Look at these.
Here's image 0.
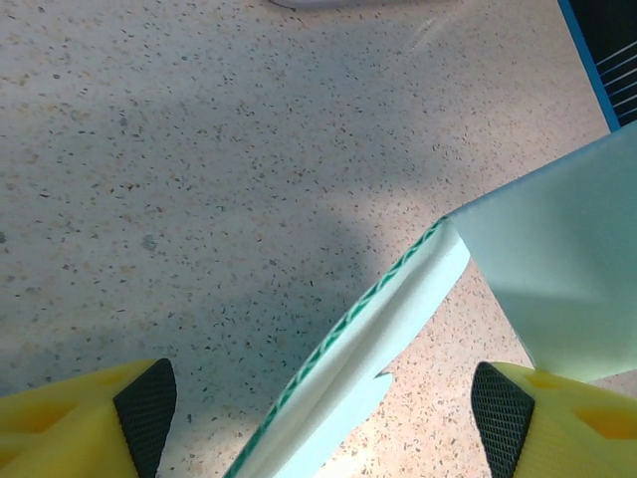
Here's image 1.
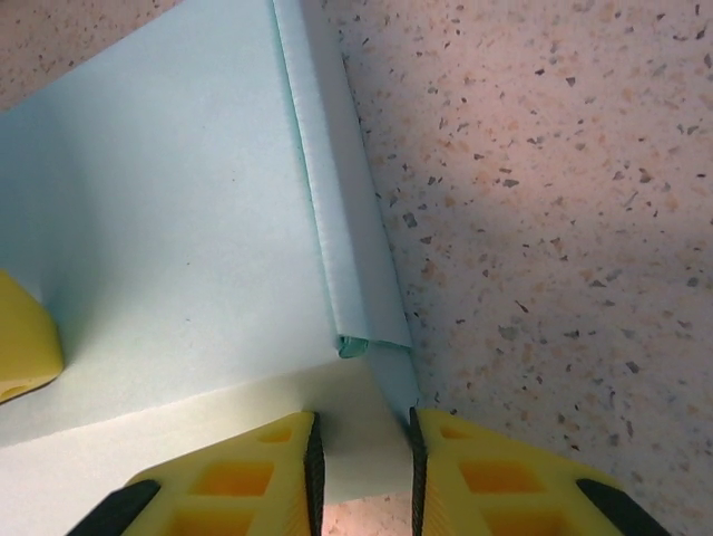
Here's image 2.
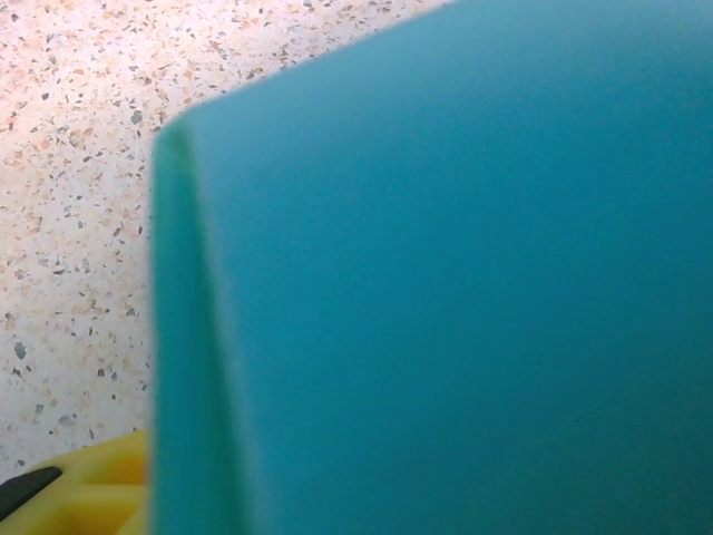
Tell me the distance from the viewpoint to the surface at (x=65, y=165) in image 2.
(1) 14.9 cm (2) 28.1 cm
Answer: (1)
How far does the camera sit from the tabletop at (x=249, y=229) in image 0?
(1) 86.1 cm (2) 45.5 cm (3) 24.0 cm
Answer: (3)
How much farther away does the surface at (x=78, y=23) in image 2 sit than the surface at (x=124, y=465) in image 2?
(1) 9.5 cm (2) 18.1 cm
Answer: (1)
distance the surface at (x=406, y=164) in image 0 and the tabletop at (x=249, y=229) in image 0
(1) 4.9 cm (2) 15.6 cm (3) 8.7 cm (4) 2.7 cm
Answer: (2)
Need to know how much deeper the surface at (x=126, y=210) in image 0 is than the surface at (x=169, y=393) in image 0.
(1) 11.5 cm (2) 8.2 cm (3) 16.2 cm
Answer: (1)
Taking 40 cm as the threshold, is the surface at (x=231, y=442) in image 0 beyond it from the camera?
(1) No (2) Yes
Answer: (1)
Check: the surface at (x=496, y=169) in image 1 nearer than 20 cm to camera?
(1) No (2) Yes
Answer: (2)
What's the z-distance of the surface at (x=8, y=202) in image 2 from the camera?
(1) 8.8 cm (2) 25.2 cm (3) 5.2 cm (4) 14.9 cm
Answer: (4)
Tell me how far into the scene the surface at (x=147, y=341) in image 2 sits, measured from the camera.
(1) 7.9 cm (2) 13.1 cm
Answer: (2)
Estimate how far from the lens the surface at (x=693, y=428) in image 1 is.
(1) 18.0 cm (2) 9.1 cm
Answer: (2)
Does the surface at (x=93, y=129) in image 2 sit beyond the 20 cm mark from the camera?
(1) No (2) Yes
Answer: (1)
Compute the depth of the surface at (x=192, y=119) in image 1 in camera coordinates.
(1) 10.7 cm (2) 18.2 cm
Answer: (1)
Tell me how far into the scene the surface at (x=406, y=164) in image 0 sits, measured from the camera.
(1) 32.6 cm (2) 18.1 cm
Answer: (1)
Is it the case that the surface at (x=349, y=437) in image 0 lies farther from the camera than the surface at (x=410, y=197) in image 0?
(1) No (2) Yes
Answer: (1)
